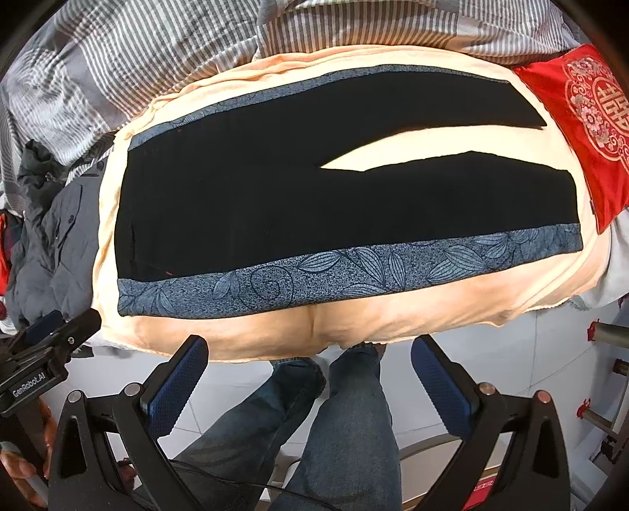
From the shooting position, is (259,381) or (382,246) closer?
(382,246)

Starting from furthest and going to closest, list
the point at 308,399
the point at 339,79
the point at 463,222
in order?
the point at 308,399 → the point at 339,79 → the point at 463,222

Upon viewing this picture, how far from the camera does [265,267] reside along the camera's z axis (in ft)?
0.904

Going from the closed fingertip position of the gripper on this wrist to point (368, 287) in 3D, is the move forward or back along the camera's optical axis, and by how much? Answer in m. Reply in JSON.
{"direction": "forward", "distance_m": 0.139}

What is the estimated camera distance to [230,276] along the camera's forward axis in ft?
0.917

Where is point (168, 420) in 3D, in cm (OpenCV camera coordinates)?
(-5.5, 5.9, 6.7)

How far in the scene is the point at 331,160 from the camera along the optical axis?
29.1cm

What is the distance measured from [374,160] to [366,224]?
91 millimetres

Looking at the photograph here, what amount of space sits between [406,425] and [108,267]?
96.6 cm

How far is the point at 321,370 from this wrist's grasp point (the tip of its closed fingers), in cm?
64.5

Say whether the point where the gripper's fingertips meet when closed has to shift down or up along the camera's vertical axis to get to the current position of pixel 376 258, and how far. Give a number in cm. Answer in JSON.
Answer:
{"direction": "up", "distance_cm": 4.5}

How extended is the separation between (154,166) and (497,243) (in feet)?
1.691

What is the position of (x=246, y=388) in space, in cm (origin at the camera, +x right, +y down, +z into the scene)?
(-22.1, 42.2, 74.4)

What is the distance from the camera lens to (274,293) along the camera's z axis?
0.280 m

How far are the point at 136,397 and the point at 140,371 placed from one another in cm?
105.8

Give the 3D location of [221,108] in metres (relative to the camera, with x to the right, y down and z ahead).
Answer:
(-0.151, -0.267, 0.327)

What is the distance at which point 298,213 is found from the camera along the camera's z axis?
0.277 m

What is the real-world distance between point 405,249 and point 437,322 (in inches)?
4.63

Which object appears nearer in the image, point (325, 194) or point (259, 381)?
point (325, 194)

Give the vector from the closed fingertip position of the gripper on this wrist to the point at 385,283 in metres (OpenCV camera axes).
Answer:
(0.084, -0.017, 0.135)

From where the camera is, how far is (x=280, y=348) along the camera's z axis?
0.320 metres

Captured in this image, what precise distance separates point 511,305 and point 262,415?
45.6cm

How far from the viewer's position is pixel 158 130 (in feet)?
1.068

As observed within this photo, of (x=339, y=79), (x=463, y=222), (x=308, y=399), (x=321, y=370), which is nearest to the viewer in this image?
(x=463, y=222)

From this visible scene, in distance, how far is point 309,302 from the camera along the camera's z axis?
28.2 cm

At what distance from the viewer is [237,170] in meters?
0.300

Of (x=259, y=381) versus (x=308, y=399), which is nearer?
(x=308, y=399)
